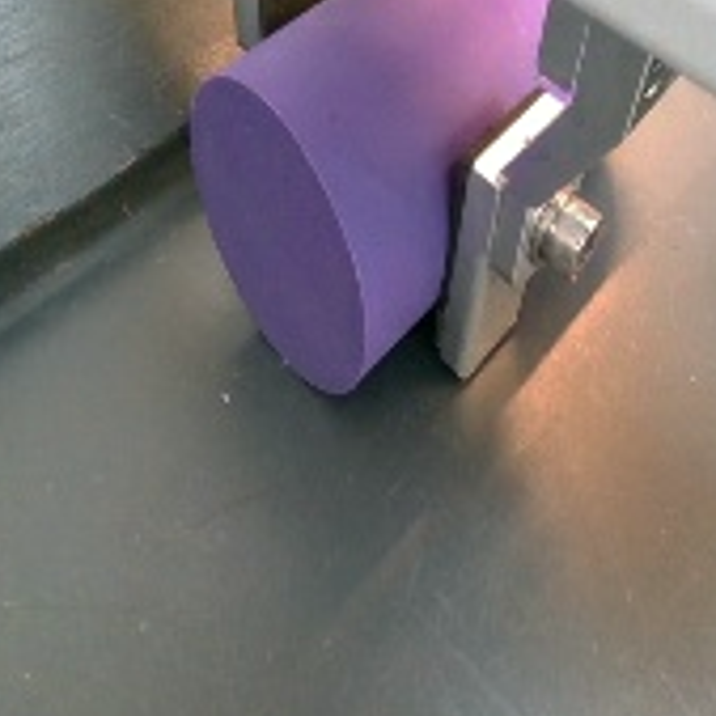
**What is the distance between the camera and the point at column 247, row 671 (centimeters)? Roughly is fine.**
It's about 11 cm away.

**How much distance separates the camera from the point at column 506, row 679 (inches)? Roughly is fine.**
Roughly 4 in.

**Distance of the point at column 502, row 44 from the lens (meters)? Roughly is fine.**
Roughly 0.13 m from the viewpoint.

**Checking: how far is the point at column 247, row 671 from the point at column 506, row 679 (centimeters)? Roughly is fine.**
The distance is about 4 cm.

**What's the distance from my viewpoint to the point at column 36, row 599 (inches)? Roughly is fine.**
It's 4 in away.

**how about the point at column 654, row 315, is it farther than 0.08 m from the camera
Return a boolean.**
True

